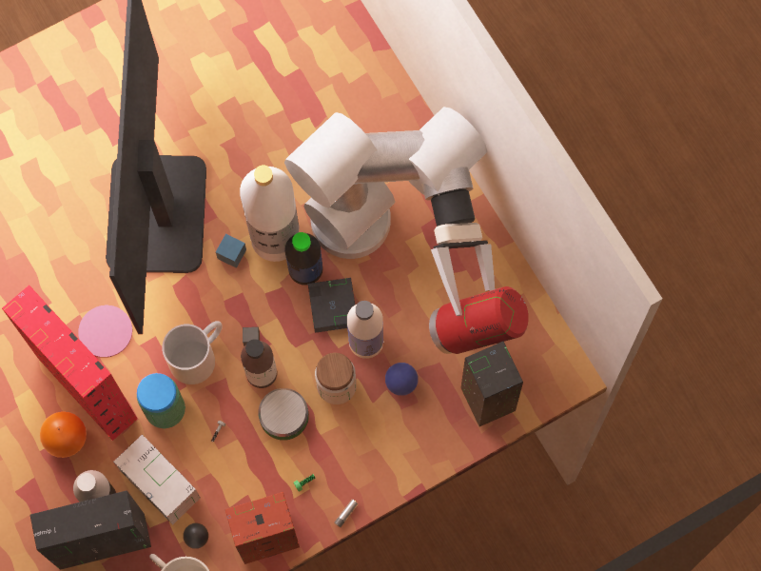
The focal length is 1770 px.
How far into the scene is the box located at (70,362), counting from the camera (centimeters)?

276 cm

The block located at (230,250) — depth (centimeters)?

309 cm

How far is pixel (707,312) from where the picture was taken (centimeters)?

393 cm

Find the depth of the battery located at (345,513). Answer in centimeters.

297 cm

As seen in the photo, which lies farther from the camera: pixel (725,414) or pixel (182,219)?

pixel (725,414)

